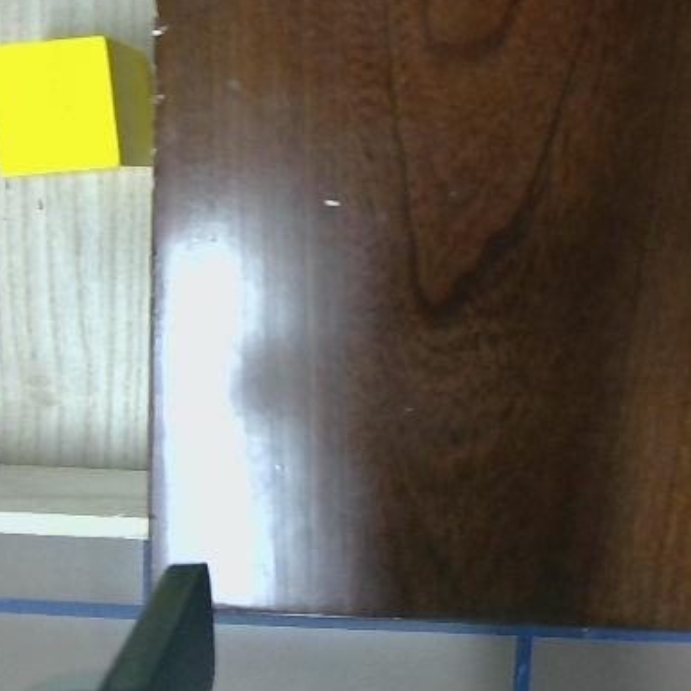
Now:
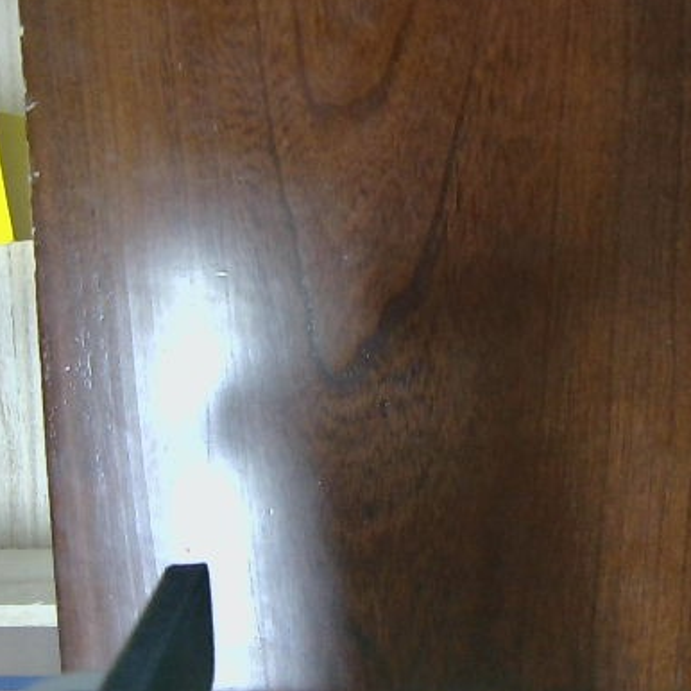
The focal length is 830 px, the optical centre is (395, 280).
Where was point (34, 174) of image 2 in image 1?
[159, 96]
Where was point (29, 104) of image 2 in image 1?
[158, 29]
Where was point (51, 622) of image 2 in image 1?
[135, 534]
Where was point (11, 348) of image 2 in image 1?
[97, 273]
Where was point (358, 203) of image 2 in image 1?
[468, 141]
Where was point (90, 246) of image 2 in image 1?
[207, 168]
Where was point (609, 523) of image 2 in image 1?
[685, 464]
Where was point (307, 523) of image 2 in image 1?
[396, 447]
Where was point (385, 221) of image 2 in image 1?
[493, 160]
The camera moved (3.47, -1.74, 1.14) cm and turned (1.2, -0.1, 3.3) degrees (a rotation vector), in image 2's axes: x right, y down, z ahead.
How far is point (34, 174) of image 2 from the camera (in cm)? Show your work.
Same point in image 1: (159, 96)
Lens distortion: small
With the camera's turn undone = (159, 96) rotated by (-1.2, 0.1, -3.3) degrees = (152, 128)
Disparity in x = 152 − 34 = 118 px
Pixels from centre = 152 − 395 = -243 px
Depth = (focal length × move right − pixels from centre × move ahead) / disparity = (830 × 3.47 − (-243) × 1.14) / 118 = (2880.1 − (-277.02)) / 118 = 3157.12 / 118 = 26.8 cm
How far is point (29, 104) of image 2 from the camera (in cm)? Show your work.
Same point in image 1: (158, 29)
Lens distortion: small
With the camera's turn undone = (158, 29) rotated by (-1.2, 0.1, -3.3) degrees = (147, 62)
Disparity in x = 147 − 29 = 118 px
Pixels from centre = 147 − 395 = -248 px
Depth = (focal length × move right − pixels from centre × move ahead) / disparity = (830 × 3.47 − (-248) × 1.14) / 118 = (2880.1 − (-282.72)) / 118 = 3162.82 / 118 = 26.8 cm
